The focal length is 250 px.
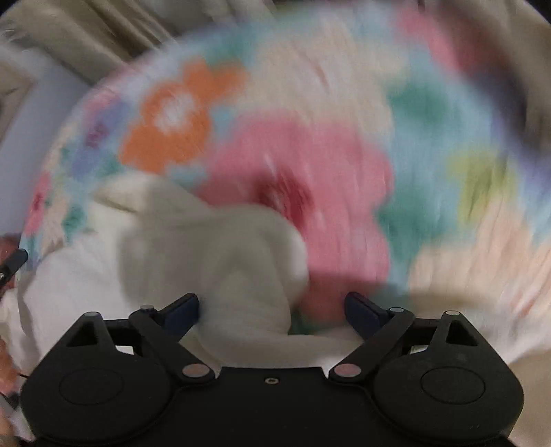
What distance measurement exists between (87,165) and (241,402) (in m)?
0.425

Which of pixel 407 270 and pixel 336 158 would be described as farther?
pixel 336 158

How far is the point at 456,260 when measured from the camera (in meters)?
0.132

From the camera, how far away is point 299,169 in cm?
18.7

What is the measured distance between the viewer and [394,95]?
0.574ft

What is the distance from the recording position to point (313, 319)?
0.156 metres

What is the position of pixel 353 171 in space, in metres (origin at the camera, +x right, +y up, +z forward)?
(0.058, 0.047, 0.171)

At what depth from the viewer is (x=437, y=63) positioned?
16.7 cm

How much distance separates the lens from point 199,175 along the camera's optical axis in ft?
0.727

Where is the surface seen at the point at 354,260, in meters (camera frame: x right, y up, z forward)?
(0.053, -0.013, 0.157)

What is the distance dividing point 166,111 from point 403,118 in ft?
0.878

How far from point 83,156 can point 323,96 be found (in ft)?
1.301

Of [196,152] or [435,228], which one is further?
[196,152]

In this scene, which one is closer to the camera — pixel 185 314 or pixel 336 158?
pixel 185 314

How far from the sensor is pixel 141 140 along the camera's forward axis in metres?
0.280

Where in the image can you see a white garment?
(220, 248)

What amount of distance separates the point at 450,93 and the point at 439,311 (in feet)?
0.593

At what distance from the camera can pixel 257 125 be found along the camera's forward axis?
0.215 metres
